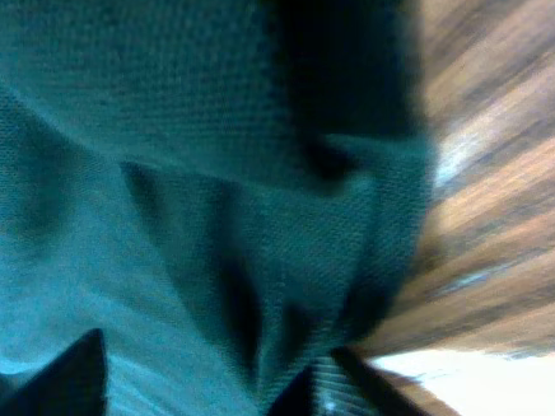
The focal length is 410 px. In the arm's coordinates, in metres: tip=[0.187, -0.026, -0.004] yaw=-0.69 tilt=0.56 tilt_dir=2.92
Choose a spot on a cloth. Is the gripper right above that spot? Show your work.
Cloth: at (124, 154)
Spot straight below the gripper: (226, 333)
Offset right in the image ~ -0.024 m
Offset up in the image ~ 0.043 m
Image right, in the arm's axes = (cos(yaw), sin(yaw)) = (cos(-0.69), sin(-0.69)) = (0.771, -0.637)
Image up, in the arm's axes = (-sin(yaw), cos(yaw)) = (0.637, 0.771)
Move = offset right * image right + offset up * image up = -0.024 * (0.771, -0.637) + 0.043 * (0.637, 0.771) = (0.009, 0.048) m
New position = tip + move = (0.187, -0.026) + (0.009, 0.048) = (0.196, 0.022) m
Length of the move = sqrt(0.009**2 + 0.048**2) = 0.049 m
Lined up (within 0.02 m)? 0.049 >= 0.02, so no
